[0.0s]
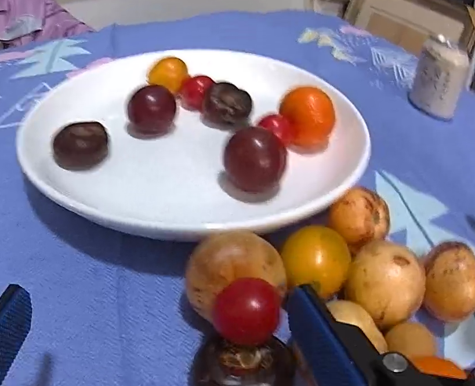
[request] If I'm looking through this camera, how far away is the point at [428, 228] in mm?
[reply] About 233 mm from the camera.
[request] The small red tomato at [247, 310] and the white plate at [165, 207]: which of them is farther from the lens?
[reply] The white plate is more distant.
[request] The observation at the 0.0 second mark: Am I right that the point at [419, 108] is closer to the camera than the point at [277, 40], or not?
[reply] yes
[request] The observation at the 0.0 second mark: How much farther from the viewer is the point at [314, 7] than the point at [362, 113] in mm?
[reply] The point at [314, 7] is farther by 1113 mm.
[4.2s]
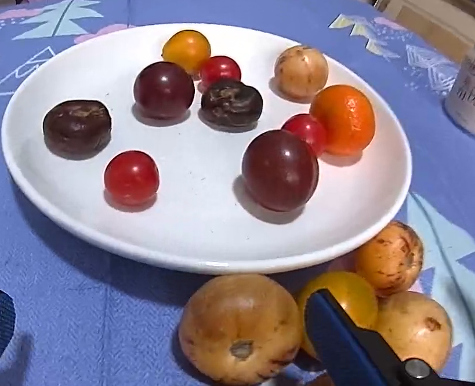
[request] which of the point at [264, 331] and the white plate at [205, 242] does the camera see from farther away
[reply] That would be the white plate at [205, 242].
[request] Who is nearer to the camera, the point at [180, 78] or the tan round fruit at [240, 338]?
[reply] The tan round fruit at [240, 338], by the look of it.
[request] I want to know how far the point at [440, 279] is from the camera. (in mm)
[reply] Roughly 191 mm from the viewpoint.
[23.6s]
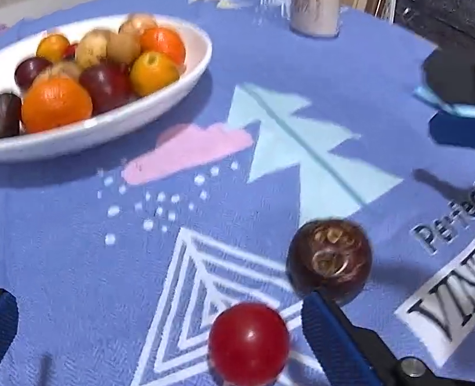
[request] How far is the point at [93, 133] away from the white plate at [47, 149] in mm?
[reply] About 31 mm, straight-line.
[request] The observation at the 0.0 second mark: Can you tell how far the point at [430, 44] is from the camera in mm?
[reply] 346 mm or so.
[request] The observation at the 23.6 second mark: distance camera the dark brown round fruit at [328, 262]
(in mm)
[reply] The camera is 151 mm from the dark brown round fruit at [328, 262].
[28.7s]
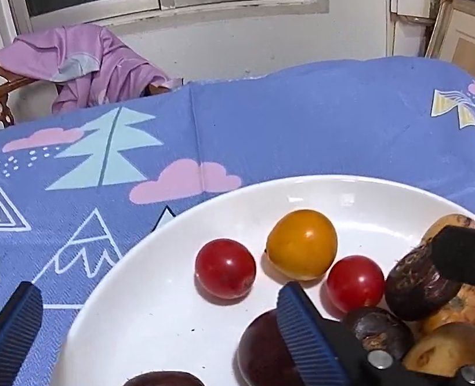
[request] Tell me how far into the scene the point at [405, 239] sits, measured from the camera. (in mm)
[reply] It's about 209 mm away.
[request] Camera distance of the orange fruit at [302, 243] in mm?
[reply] 179 mm from the camera.
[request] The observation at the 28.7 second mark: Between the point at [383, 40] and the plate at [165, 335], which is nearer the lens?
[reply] Going with the plate at [165, 335].
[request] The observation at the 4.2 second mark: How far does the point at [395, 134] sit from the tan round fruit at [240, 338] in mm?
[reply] 174 mm
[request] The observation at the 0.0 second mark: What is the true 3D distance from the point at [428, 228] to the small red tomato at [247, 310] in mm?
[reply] ~172 mm
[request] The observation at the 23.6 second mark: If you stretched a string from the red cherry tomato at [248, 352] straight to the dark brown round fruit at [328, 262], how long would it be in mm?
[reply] Close to 56 mm.
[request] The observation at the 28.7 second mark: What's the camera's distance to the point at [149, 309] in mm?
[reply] It's roughly 171 mm from the lens.
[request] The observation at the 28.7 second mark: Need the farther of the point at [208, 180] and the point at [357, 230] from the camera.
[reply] The point at [208, 180], by depth.
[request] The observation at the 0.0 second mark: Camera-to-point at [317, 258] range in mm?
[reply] Maybe 162 mm.
